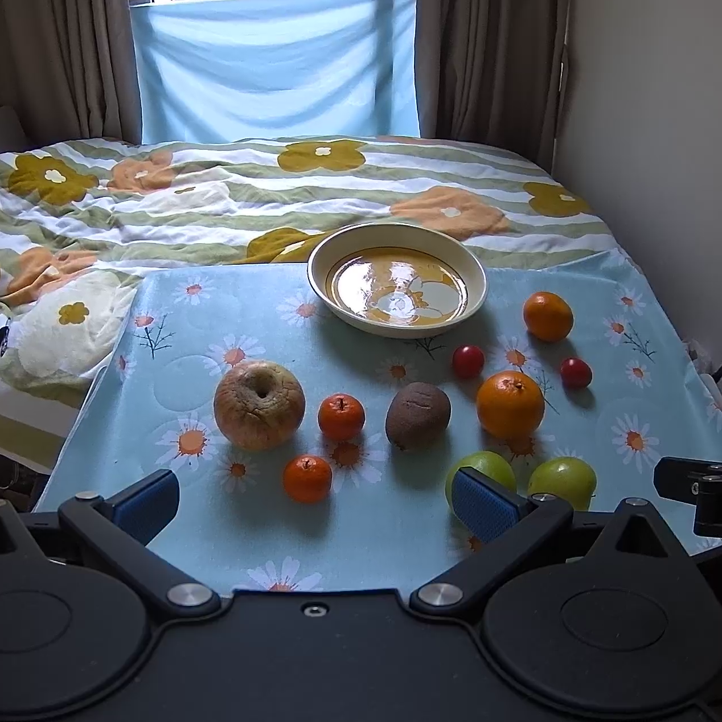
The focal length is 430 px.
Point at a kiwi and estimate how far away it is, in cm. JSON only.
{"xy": [418, 417], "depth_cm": 32.1}
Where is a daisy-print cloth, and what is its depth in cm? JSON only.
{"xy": [383, 528], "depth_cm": 29.9}
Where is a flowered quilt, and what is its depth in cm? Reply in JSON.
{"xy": [48, 242], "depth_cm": 94.1}
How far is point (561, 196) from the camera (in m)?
1.00
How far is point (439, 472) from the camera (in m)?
0.33
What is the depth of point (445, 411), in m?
0.33
